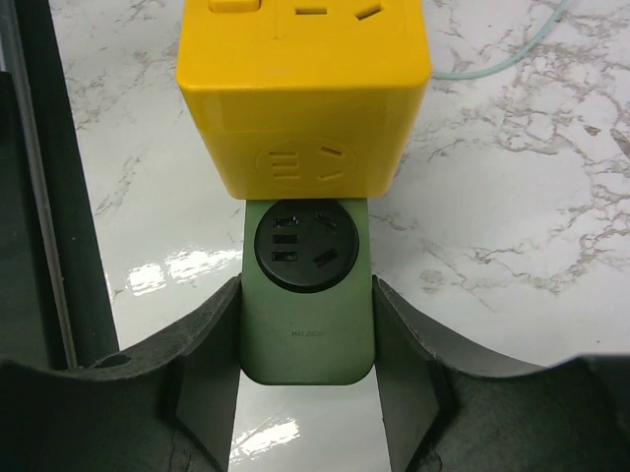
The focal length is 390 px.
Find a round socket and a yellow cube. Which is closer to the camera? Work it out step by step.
Round socket: pixel (307, 238), depth ≈ 13.3 cm
Yellow cube: pixel (302, 90), depth ≈ 8.6 cm
Depths: 8.6 < 13.3
Closer: yellow cube
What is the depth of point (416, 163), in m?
0.216
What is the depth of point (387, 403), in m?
0.120
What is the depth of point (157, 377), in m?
0.066
